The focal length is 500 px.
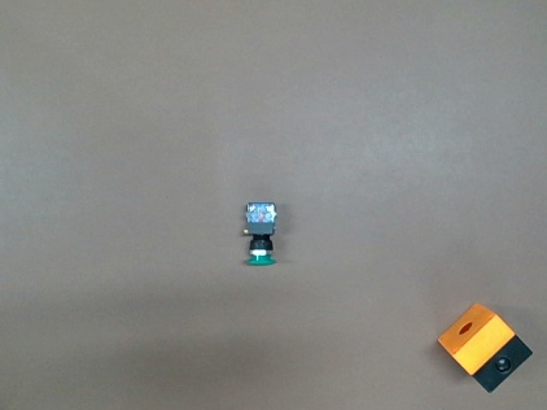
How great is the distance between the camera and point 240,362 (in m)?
0.657

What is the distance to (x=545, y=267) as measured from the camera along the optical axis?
2.047 ft

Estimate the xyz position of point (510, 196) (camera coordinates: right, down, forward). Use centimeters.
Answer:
(30.5, -1.1, 62.7)

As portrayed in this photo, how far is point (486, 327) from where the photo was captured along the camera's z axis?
21.96 inches

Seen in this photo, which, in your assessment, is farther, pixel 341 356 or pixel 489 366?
pixel 341 356

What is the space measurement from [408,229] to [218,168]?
0.258 meters

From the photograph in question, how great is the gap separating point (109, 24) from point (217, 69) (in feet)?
0.484

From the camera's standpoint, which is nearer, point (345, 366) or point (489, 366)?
point (489, 366)

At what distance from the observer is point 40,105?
67.3 cm

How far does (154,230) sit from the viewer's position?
2.177ft

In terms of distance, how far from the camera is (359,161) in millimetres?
642

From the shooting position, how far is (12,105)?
675 mm

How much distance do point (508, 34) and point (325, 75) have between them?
0.236 metres

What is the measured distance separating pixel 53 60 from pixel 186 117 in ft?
0.602

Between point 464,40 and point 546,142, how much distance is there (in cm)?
16.6

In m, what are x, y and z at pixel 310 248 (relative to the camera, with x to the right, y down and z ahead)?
(0.049, 0.057, 0.648)

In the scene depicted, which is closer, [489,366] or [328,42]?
[489,366]

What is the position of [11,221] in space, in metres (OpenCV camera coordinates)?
(-0.342, 0.022, 0.678)

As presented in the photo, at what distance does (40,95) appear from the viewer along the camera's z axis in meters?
0.672

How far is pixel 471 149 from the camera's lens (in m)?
0.630

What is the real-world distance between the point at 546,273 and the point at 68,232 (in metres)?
0.627
